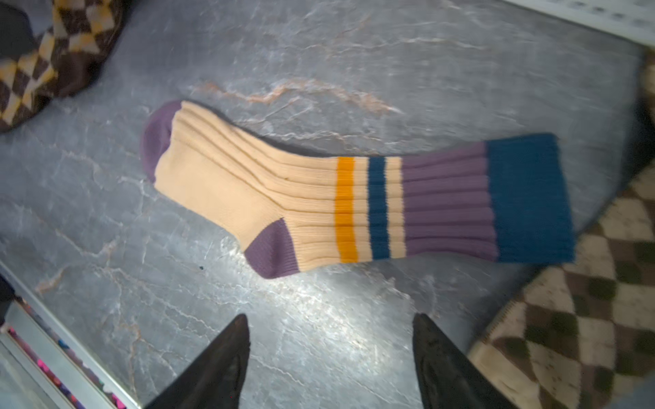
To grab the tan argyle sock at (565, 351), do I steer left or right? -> Right
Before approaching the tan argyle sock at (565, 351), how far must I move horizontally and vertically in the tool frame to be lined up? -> Right 13.6 cm, down 4.6 cm
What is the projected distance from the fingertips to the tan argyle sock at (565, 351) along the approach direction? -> 2.1 cm
